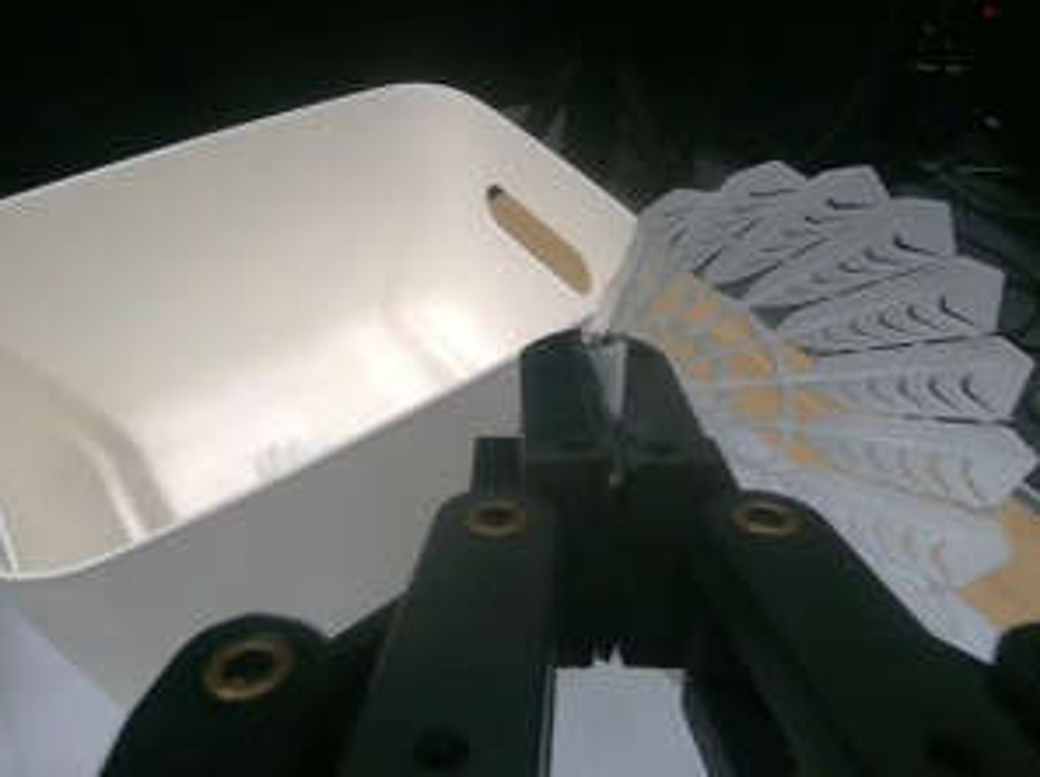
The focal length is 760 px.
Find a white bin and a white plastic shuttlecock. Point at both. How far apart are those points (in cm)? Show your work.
White bin: at (204, 337), depth ≈ 39.4 cm
White plastic shuttlecock: at (726, 295), depth ≈ 15.8 cm
Offset across the image ≈ 20.3 cm
Depth offset = 39.4 - 15.8 = 23.6 cm
Straight-line distance = √(offset across the image² + depth offset²) = √(20.3² + 23.6²) = 31.1 cm
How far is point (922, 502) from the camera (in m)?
0.138
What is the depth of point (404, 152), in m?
0.398
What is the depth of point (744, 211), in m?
0.152
